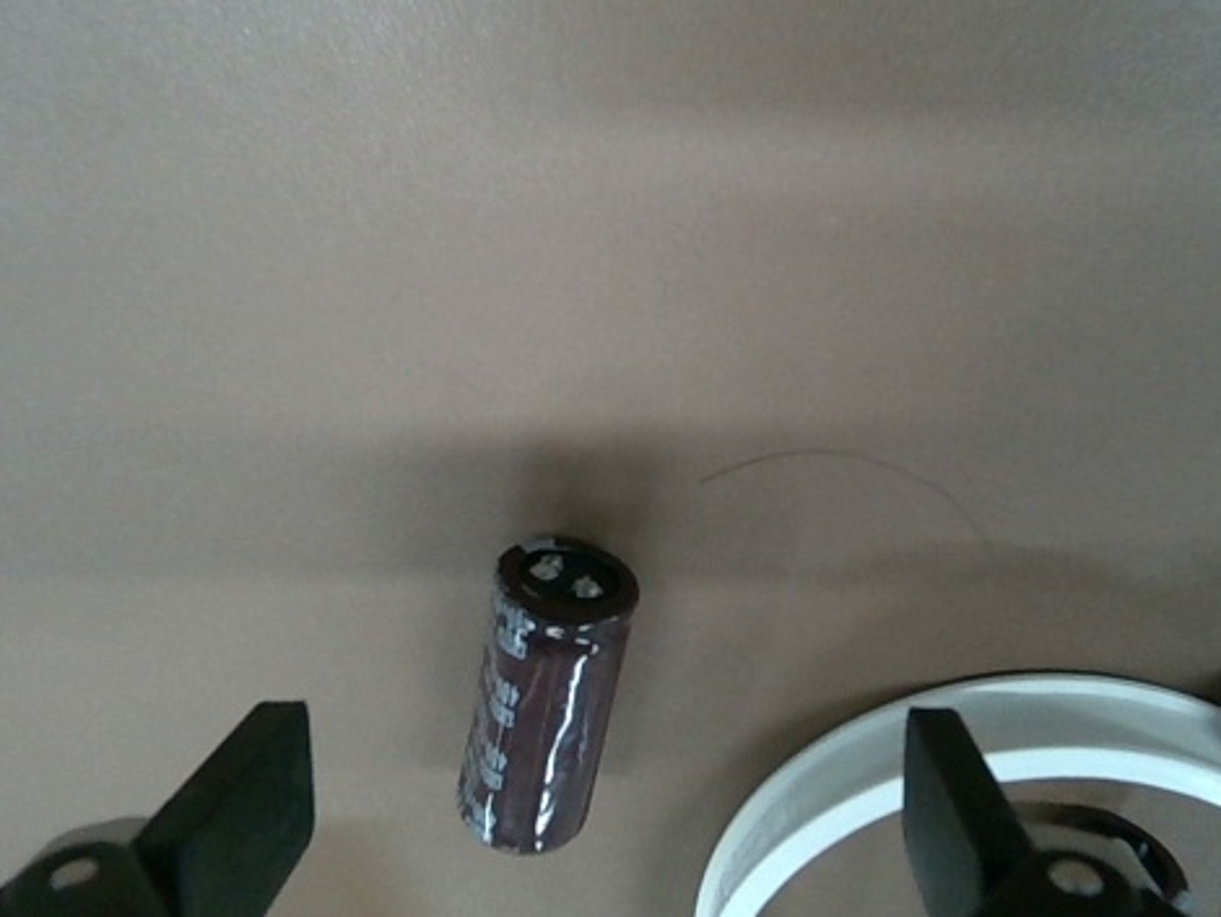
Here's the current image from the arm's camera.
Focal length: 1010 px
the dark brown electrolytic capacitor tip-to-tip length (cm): 6.7
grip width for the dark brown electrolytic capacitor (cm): 2.8
